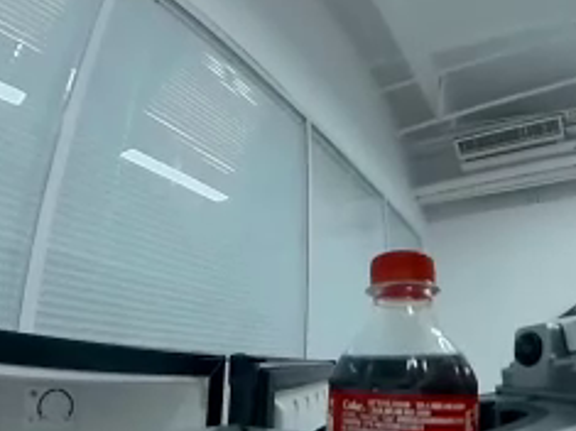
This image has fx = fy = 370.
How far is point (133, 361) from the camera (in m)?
0.290
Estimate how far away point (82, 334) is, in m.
0.775
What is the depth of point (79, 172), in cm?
81.1
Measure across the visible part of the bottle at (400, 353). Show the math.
Actual size ≈ 5.0 cm
Edges: (341, 353), (462, 353)
Size in pixels = 462 - 341 = 121 px
